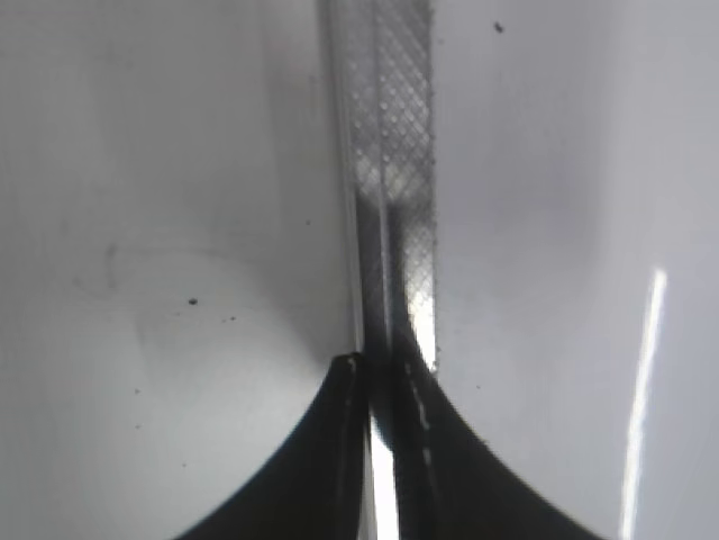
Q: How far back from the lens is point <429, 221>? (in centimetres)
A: The depth is 11 centimetres.
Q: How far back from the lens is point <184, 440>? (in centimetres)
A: The depth is 13 centimetres.
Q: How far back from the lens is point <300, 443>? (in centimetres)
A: The depth is 8 centimetres.
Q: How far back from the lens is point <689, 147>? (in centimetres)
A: The depth is 12 centimetres.
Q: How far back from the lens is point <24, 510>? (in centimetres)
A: The depth is 13 centimetres.
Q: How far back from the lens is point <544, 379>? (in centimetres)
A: The depth is 13 centimetres.
